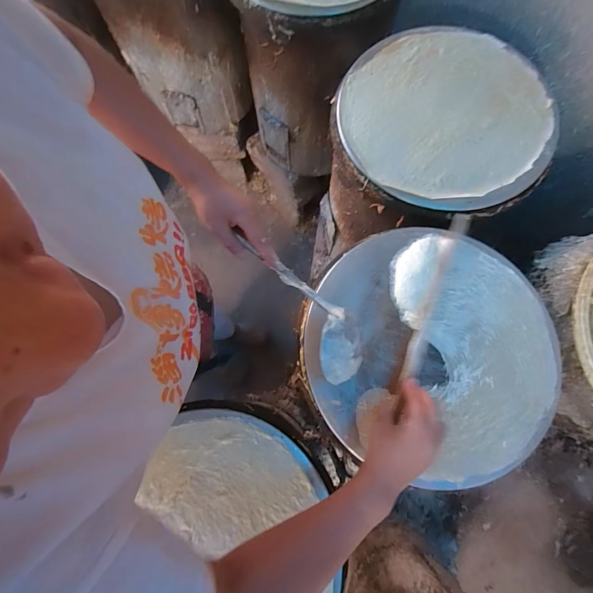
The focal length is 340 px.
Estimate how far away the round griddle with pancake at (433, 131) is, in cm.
59.8
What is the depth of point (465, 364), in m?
0.48
